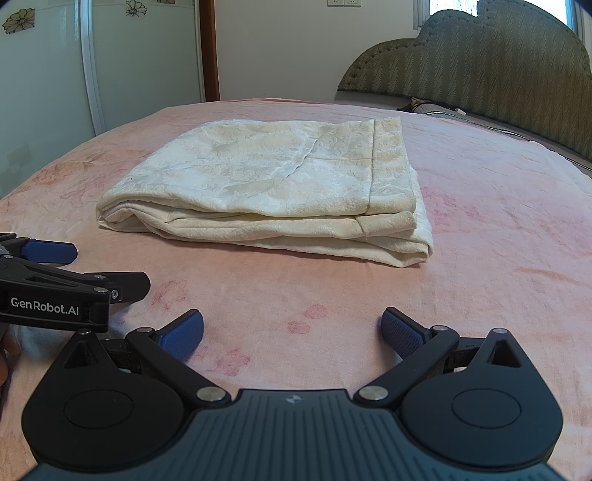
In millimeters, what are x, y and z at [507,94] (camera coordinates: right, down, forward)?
(1025, -743, 883)

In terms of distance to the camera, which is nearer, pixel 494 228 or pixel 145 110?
pixel 494 228

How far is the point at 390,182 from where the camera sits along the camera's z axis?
20.1 centimetres

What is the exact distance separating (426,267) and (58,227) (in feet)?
1.160

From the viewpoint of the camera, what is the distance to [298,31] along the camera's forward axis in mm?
1083

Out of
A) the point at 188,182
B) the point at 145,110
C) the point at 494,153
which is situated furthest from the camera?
the point at 145,110

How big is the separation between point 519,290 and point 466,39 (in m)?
1.339

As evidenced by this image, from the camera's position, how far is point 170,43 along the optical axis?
3.077 ft

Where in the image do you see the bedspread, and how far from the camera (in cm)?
[481,259], 18.3 cm

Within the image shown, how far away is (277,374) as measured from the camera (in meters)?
0.123

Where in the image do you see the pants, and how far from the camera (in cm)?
(281, 192), 19.9 cm

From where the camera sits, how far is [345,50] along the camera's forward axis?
108.1 cm

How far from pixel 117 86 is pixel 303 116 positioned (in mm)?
837

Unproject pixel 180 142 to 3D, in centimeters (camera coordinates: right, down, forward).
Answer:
(-13.5, -12.4, 28.8)

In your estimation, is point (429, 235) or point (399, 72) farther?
point (399, 72)

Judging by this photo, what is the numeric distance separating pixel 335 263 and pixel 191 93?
4.653 ft

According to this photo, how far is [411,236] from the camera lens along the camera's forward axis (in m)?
0.175

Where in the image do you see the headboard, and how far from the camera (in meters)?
(499, 63), 0.805 meters

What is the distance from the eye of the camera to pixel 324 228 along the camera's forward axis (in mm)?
178

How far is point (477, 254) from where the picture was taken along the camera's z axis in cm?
18.8
